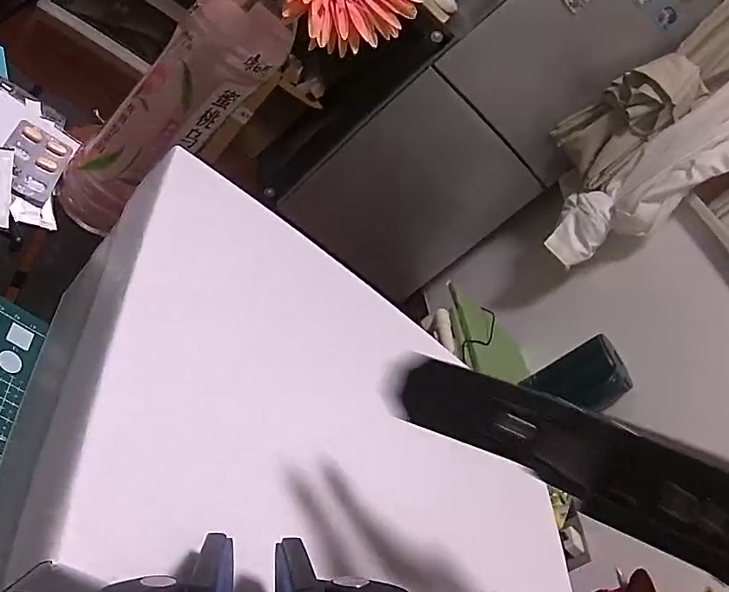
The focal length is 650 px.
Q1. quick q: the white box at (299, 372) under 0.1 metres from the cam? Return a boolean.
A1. false

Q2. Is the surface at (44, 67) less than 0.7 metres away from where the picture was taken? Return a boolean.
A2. false

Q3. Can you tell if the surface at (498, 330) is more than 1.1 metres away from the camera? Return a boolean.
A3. true

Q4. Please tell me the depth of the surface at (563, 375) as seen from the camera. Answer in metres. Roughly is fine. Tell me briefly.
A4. Approximately 1.4 metres.

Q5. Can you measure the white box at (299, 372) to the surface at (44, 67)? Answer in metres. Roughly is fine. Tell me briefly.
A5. It's about 1.6 metres.

